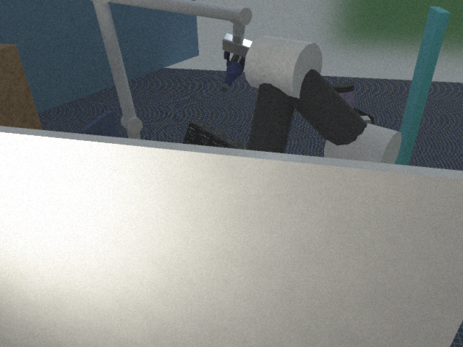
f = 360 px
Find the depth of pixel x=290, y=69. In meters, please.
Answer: About 0.7 metres from the camera.
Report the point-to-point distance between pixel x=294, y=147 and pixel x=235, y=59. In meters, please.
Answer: roughly 2.1 metres
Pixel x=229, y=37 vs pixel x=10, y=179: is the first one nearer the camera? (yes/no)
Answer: No.
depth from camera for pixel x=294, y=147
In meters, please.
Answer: Maybe 3.4 metres.
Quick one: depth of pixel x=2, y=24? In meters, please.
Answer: I'd estimate 3.7 metres.
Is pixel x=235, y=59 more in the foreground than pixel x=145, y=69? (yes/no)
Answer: Yes.
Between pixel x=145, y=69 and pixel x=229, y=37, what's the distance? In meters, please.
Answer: Straight line: 4.6 metres.
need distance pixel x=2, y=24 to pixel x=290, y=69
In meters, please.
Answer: It comes to 4.1 metres.
